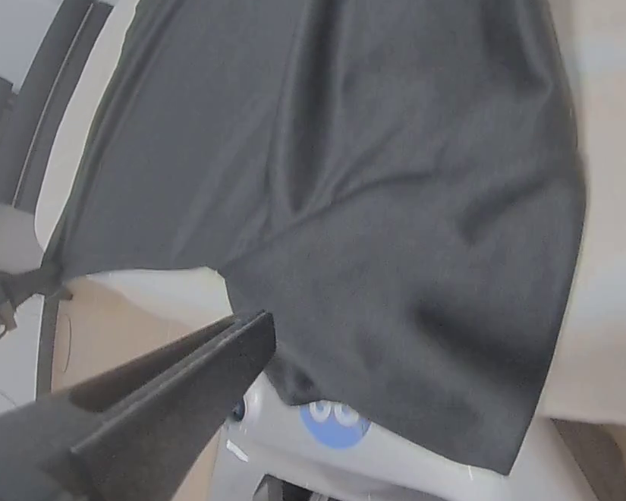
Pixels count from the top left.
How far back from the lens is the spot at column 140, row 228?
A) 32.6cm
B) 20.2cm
A

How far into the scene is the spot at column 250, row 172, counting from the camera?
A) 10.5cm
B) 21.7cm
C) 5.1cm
B

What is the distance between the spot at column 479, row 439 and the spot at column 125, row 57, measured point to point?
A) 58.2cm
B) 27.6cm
A

